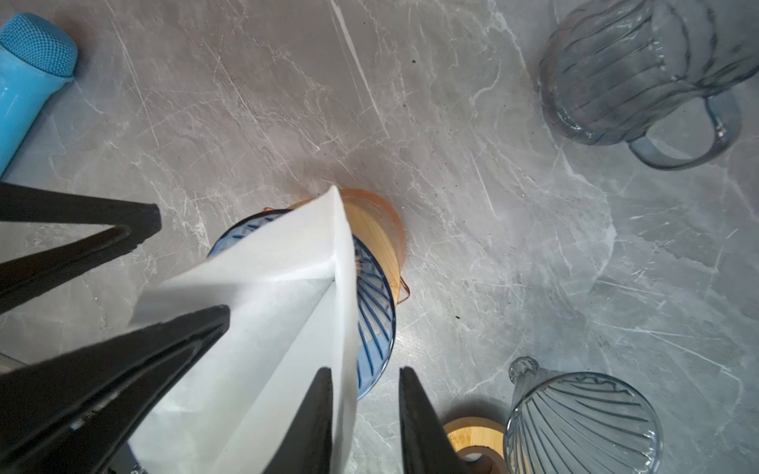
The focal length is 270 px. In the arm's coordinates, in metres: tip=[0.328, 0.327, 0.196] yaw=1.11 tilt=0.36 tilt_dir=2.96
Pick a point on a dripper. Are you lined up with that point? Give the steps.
Dripper: at (376, 312)
Going straight down, the gripper lands at: (373, 337)
Error right in the image: about 0.001 m
Error up in the image: about 0.011 m
Image right, in the arm's axes = (cos(yaw), sin(yaw)) = (cos(1.11), sin(1.11)) = (0.445, 0.896)
Image up, in the arm's axes = (-sin(yaw), cos(yaw)) = (-0.896, 0.445)
Move = error right * image right + error up * image up = 0.001 * (0.445, 0.896) + 0.011 * (-0.896, 0.445) = (-0.009, 0.006) m
Goal = tip + move = (0.328, 0.327) + (-0.009, 0.006) = (0.319, 0.333) m
Length of the move = sqrt((-0.009)^2 + 0.006^2) = 0.011 m
Lined up (within 0.02 m)? 0.011 < 0.02, so yes
